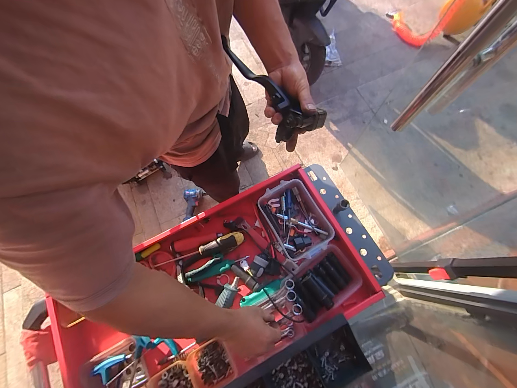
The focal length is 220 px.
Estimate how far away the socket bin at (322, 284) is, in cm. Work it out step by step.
Edges: (295, 302), (350, 262)
Physical size parallel to the image plane ≈ 15.7 cm
Apparent size = √((350 − 295)² + (302 − 262)²) = 68 px
Distance = focal length × physical size / apparent size = 220 × 15.7 / 68 = 50.8 cm
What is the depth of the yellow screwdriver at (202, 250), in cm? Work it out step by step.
Edges: (153, 267), (243, 234)
Physical size parallel to the image plane ≈ 23.5 cm
Apparent size = √((243 − 153)² + (267 − 234)²) = 96 px
Distance = focal length × physical size / apparent size = 220 × 23.5 / 96 = 53.9 cm
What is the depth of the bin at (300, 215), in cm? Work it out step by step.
Edges: (268, 188), (313, 256)
Physical size parallel to the image plane ≈ 20.6 cm
Apparent size = √((313 − 268)² + (256 − 188)²) = 82 px
Distance = focal length × physical size / apparent size = 220 × 20.6 / 82 = 55.3 cm
